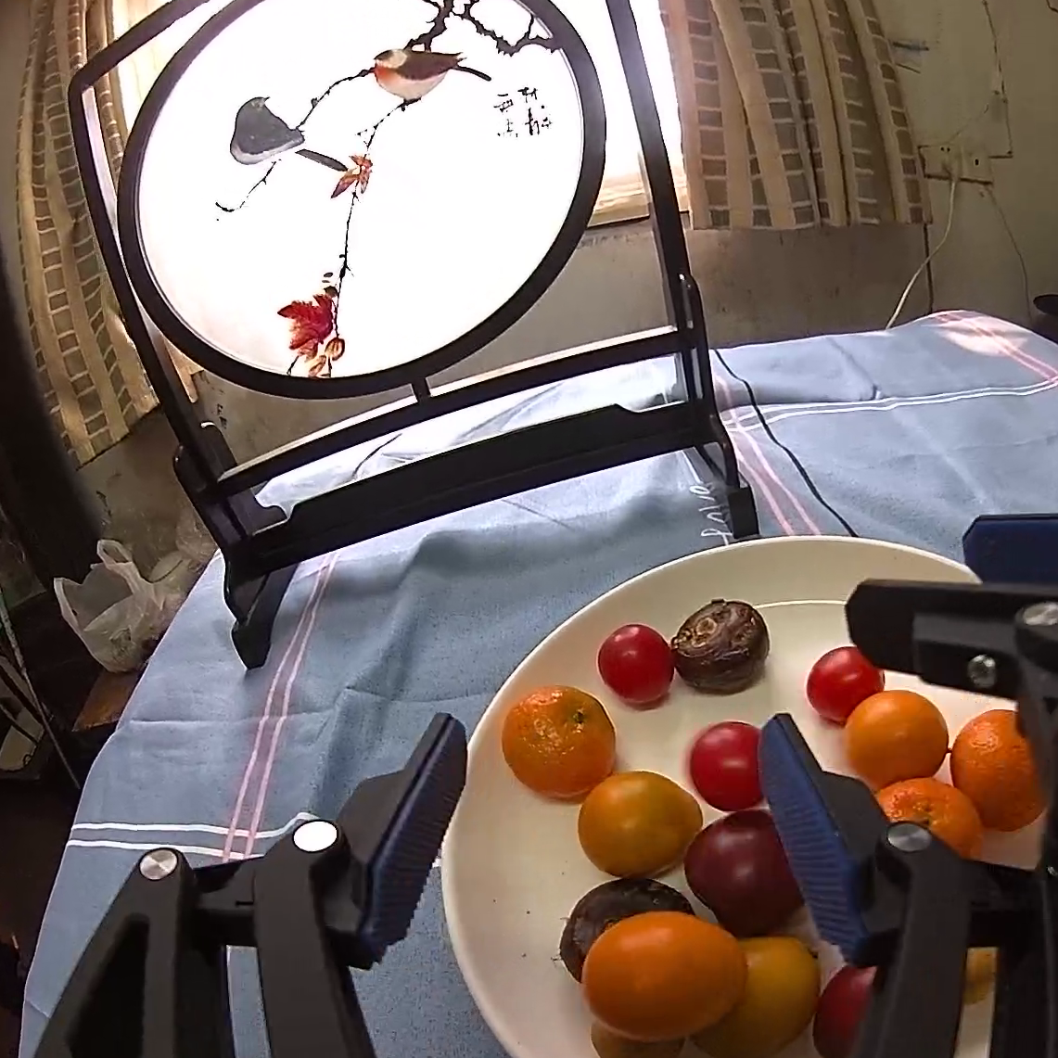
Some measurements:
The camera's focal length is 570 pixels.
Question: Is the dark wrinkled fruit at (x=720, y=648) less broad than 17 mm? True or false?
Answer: false

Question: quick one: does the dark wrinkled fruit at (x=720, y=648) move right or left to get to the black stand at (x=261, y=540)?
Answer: left

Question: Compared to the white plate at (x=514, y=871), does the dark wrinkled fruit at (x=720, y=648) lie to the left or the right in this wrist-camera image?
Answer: right

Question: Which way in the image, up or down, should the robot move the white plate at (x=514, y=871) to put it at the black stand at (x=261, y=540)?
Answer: up

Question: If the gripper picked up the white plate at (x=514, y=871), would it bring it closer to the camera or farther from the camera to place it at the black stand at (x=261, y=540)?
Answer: farther

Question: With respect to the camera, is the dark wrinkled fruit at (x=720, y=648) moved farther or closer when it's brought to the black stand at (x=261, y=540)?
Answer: farther

